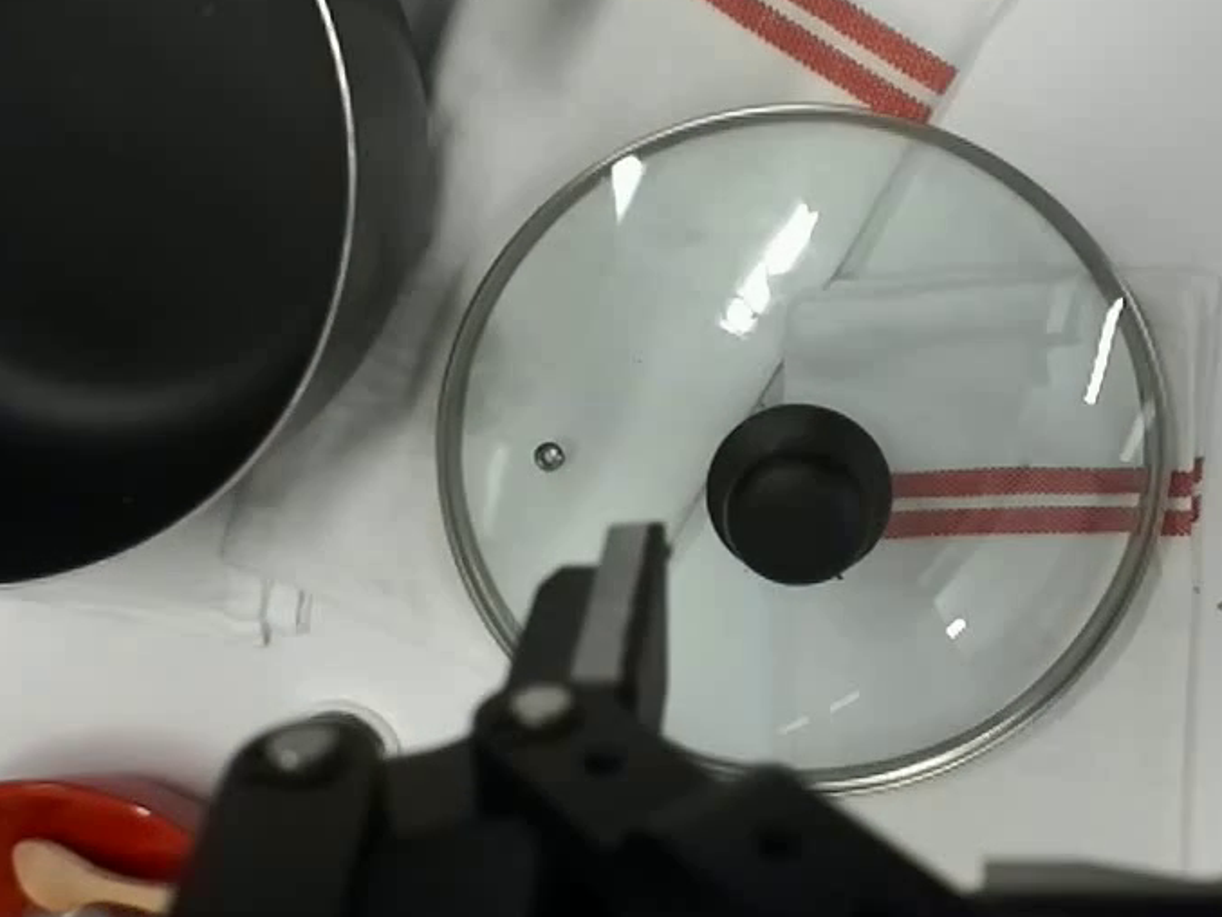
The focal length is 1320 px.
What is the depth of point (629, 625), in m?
0.130
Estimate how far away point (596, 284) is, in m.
0.444
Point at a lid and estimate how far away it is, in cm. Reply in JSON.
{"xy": [800, 493], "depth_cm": 40.6}
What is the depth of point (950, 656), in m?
0.482
